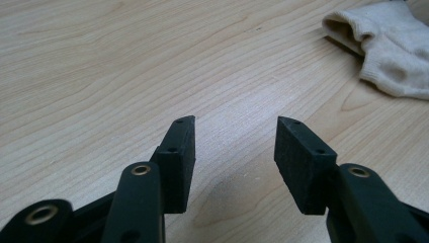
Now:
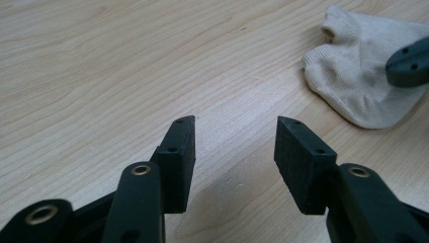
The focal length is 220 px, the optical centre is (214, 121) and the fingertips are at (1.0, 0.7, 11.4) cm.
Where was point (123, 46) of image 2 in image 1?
[142, 41]
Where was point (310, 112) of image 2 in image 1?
[324, 112]
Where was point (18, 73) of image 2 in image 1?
[40, 63]
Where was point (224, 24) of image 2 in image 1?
[239, 23]
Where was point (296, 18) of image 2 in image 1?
[312, 20]
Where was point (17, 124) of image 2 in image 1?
[40, 112]
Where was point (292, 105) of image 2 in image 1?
[307, 104]
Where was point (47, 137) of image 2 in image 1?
[69, 125]
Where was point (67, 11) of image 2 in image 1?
[86, 5]
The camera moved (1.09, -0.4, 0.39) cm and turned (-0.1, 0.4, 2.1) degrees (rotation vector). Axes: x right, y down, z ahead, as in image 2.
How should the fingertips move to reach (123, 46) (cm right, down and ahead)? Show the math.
Match in image 1: (142, 41)
Lens distortion: small
Without the rotation = (142, 41) rotated by (0.1, -0.4, -2.1) degrees = (137, 43)
Parallax in x = 137 - 123 = 14 px
Pixels from centre = 137 - 214 = -77 px
Depth = (focal length * move right - pixels from centre * move ahead) / parallax = (220 * 1.09 - (-77) * 0.39) / 14 = (239.8 - (-30.03)) / 14 = 269.83 / 14 = 19.3 cm
Right of the camera = (x - centre x) * depth / focal length = (123 - 214) * 19.3 / 220 = -8.0 cm
Down from the camera = (y - centre y) * depth / focal length = (46 - 121) * 19.3 / 220 = -6.6 cm
Offset = (right, down, depth) - fingertips = (-8.0, -6.6, 19.3) - (1.0, 0.7, 11.4) = (-9.0, -7.3, 7.9) cm
Is that point where the fingertips would close? no
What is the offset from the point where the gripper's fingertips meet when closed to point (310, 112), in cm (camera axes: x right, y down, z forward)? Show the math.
Match in image 1: (324, 112)
Lens distortion: small
Without the rotation = (324, 112) rotated by (0.1, -0.4, -2.1) degrees = (322, 108)
Parallax in x = 322 - 310 = 12 px
Pixels from centre = 322 - 214 = 108 px
Depth = (focal length * move right - pixels from centre * move ahead) / parallax = (220 * 1.09 - 108 * 0.39) / 12 = (239.8 - 42.12) / 12 = 197.68 / 12 = 16.5 cm
Right of the camera = (x - centre x) * depth / focal length = (310 - 214) * 16.5 / 220 = 7.2 cm
Down from the camera = (y - centre y) * depth / focal length = (112 - 121) * 16.5 / 220 = -0.7 cm
Offset = (right, down, depth) - fingertips = (7.2, -0.7, 16.5) - (1.0, 0.7, 11.4) = (6.2, -1.4, 5.1) cm
Is that point where the fingertips would close? no
